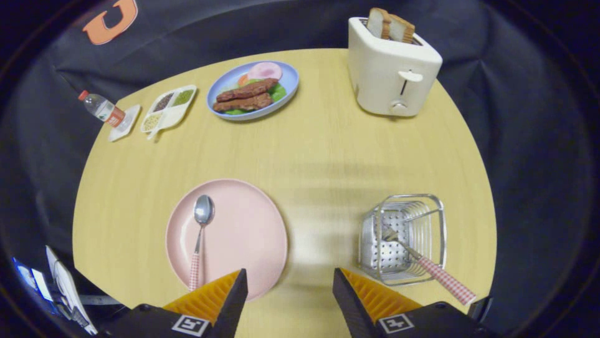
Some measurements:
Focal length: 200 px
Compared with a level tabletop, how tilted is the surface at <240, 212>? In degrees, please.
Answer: Approx. 4 degrees
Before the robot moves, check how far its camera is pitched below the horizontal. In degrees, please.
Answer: Approx. 66 degrees
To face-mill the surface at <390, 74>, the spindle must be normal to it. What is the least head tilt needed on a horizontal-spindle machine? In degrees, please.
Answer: Approx. 1 degree
